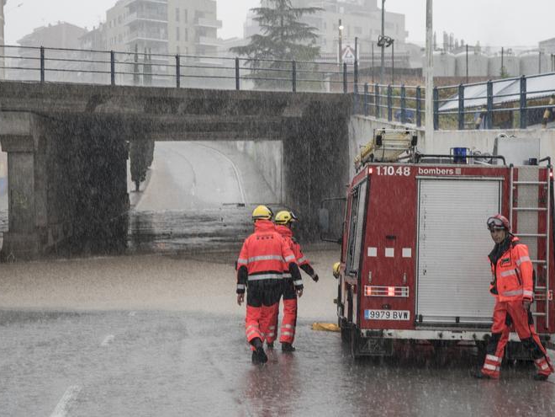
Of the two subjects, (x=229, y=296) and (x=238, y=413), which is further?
(x=229, y=296)

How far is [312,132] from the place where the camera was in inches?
1706

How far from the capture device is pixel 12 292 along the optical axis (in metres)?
21.1

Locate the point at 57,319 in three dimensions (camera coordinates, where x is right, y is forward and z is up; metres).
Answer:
(-3.83, 16.25, -1.93)

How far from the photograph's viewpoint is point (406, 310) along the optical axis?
10942 millimetres

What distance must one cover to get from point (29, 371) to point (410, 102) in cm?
4239

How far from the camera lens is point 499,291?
10.3m

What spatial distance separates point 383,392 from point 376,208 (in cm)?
234

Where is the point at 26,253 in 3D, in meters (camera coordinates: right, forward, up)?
(-8.34, 30.98, -1.48)

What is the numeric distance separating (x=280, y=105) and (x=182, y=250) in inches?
299

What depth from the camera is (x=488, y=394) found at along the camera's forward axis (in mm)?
9645

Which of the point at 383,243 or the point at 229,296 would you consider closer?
the point at 383,243

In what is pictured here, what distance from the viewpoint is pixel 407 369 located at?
1133 cm

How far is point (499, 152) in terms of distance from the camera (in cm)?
1218

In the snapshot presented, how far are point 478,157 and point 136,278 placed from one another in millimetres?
14188

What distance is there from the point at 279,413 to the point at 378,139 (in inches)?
191

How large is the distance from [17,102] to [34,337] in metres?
19.3

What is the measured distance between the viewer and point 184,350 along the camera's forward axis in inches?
499

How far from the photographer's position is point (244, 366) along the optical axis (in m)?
11.4

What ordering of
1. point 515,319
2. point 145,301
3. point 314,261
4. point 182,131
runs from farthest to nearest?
point 182,131, point 314,261, point 145,301, point 515,319

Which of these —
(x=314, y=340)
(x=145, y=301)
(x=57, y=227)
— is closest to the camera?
(x=314, y=340)

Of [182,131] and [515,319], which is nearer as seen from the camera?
[515,319]

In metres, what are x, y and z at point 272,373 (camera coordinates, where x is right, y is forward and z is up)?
(-0.05, 10.85, -1.91)
